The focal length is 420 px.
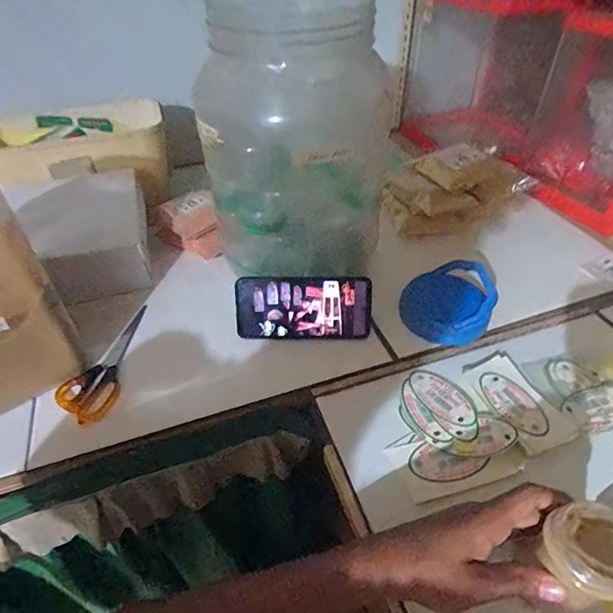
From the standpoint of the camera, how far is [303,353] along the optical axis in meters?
0.513

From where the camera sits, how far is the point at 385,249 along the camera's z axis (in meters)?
0.690

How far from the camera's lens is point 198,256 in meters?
0.642

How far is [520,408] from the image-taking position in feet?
1.499

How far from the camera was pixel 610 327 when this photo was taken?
0.535m

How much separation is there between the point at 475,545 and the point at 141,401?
0.356 metres

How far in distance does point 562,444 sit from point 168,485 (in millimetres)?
418

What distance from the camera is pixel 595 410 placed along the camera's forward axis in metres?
0.455

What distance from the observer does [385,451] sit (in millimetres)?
431

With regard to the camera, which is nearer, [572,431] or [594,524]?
[594,524]

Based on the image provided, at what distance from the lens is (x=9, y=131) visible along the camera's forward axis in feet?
2.261

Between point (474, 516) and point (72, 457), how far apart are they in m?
0.376

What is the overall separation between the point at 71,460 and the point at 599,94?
83.6 cm

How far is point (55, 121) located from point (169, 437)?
616 millimetres

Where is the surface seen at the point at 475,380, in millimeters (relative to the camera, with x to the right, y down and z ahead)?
(193, 84, 485)

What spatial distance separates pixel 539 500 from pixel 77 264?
0.549m

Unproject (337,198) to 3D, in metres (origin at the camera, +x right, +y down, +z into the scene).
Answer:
(0.035, -0.125, 0.487)

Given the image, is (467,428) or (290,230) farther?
(290,230)

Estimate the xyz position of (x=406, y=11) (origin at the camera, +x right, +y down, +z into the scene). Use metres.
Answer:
(0.193, -0.569, 0.818)

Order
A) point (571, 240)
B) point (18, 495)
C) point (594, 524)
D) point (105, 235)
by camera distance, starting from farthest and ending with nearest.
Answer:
point (571, 240)
point (105, 235)
point (18, 495)
point (594, 524)

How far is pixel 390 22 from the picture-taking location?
79.9 centimetres

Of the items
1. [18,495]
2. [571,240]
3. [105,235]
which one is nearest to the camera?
[18,495]

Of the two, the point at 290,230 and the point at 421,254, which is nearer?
the point at 290,230
